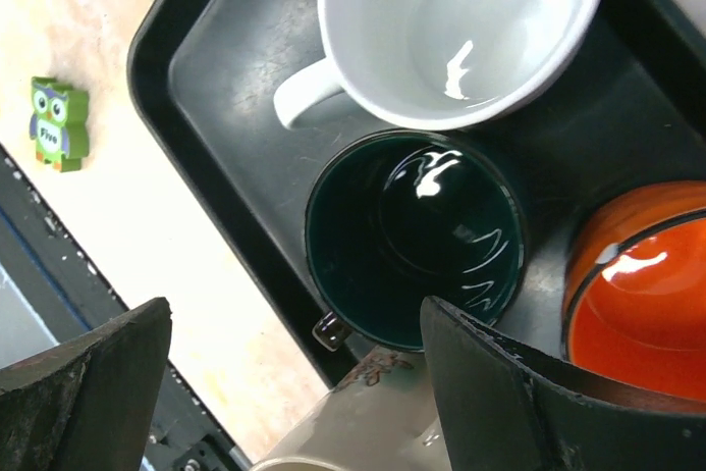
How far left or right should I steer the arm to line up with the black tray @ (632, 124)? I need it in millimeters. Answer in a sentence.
The horizontal offset in the image from the tool tip to the black tray @ (632, 124) is 148 millimeters to the right.
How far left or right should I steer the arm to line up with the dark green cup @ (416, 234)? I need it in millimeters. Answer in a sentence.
The horizontal offset in the image from the tool tip to the dark green cup @ (416, 234) is 64 millimeters to the right.
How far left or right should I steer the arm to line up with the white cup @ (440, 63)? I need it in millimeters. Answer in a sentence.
The horizontal offset in the image from the tool tip to the white cup @ (440, 63) is 73 millimeters to the right.
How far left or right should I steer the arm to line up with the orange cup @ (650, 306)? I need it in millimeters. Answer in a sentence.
The horizontal offset in the image from the tool tip to the orange cup @ (650, 306) is 163 millimeters to the right.
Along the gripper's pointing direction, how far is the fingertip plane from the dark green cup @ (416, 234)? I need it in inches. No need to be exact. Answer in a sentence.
Ignoring sideways offset, the dark green cup @ (416, 234) is ahead of the fingertips along the gripper's axis by 3 inches.
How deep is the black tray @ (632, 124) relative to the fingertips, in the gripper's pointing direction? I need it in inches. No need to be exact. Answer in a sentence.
Depth-wise, along the approach, the black tray @ (632, 124) lies in front of the fingers by 3 inches.
